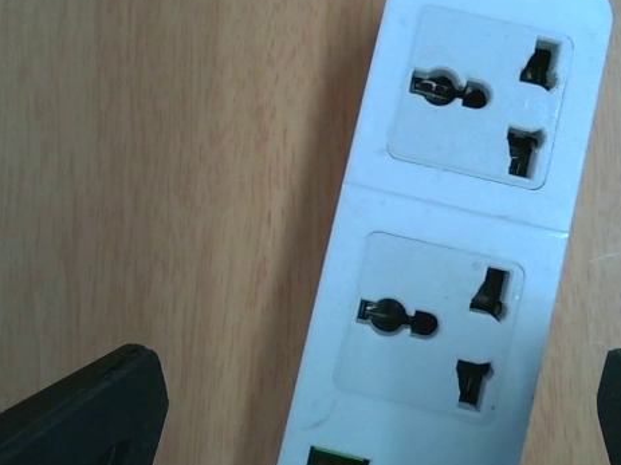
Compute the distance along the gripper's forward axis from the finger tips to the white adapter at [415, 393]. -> Approximately 0.008 m.
